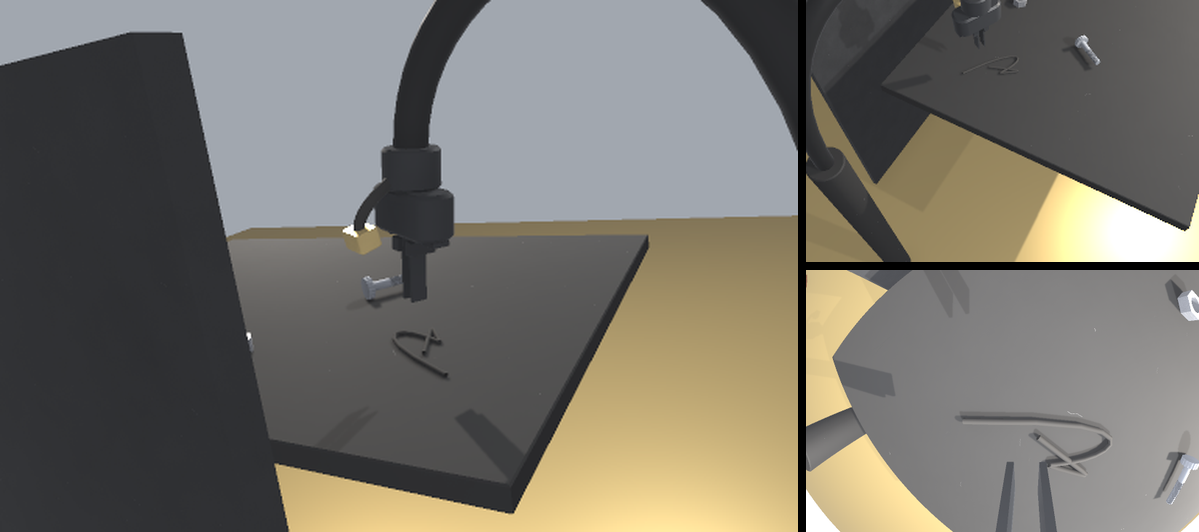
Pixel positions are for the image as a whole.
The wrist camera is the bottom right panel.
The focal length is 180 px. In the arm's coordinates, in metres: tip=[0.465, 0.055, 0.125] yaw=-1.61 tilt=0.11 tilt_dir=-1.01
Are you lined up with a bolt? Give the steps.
Bolt: pixel (1187, 466)
Going straight down, the gripper lands at: (1018, 424)
Offset right in the image ≈ 0.270 m
Offset up in the image ≈ -0.085 m
Image right, in the arm's axes = (cos(yaw), sin(yaw)) = (cos(-1.61), sin(-1.61)) = (-0.039, -0.999)
Image up, in the arm's axes = (-sin(yaw), cos(yaw)) = (0.999, -0.039)
Move = offset right · image right + offset up · image up = 0.270 · (-0.039, -0.999) + (-0.085) · (0.999, -0.039) = (-0.095, -0.266) m
New position = tip + move = (0.465, 0.055) + (-0.095, -0.266) = (0.370, -0.211) m
Length of the move = √((-0.095)² + (-0.266)²) = 0.282 m
Lined up (within 0.02 m)? 0.282 ≥ 0.02, so no
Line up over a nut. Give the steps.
Nut: pixel (1187, 306)
Going straight down, the gripper lands at: (1018, 424)
Offset right in the image ≈ 0.224 m
Offset up in the image ≈ 0.154 m
Image right, in the arm's axes = (cos(yaw), sin(yaw)) = (cos(-1.61), sin(-1.61)) = (-0.039, -0.999)
Image up, in the arm's axes = (-sin(yaw), cos(yaw)) = (0.999, -0.039)
Move = offset right · image right + offset up · image up = 0.224 · (-0.039, -0.999) + 0.154 · (0.999, -0.039) = (0.145, -0.230) m
New position = tip + move = (0.465, 0.055) + (0.145, -0.230) = (0.610, -0.175) m
Length of the move = √(0.145² + (-0.230)²) = 0.272 m
Lined up to begin with (within 0.02 m)? 0.272 ≥ 0.02, so no
